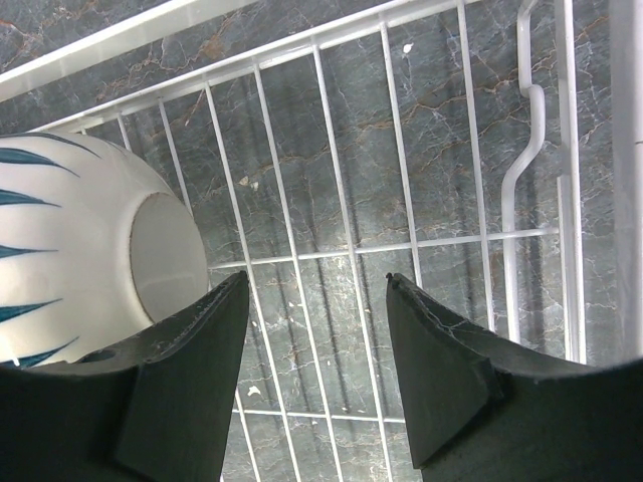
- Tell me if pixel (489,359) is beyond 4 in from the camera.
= No.
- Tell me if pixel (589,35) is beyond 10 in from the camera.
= No.
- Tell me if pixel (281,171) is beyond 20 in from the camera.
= No.
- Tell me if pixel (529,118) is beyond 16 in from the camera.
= No.
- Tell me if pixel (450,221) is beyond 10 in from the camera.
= No.
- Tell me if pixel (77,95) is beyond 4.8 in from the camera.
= Yes.
